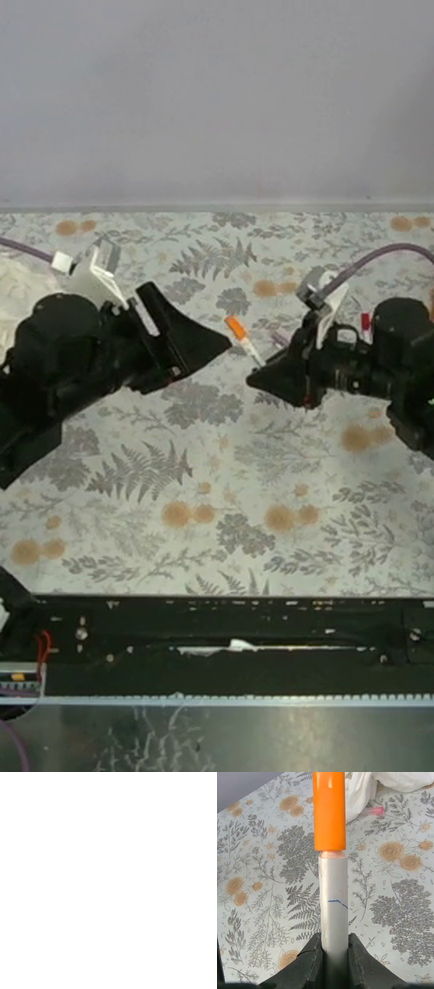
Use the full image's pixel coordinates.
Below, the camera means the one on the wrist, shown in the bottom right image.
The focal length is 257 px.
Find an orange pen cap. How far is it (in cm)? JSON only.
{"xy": [328, 810], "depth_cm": 9.6}
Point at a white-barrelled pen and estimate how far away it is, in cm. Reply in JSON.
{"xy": [333, 905], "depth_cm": 10.6}
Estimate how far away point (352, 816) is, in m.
0.46
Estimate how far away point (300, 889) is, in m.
0.44
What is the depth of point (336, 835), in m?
0.10
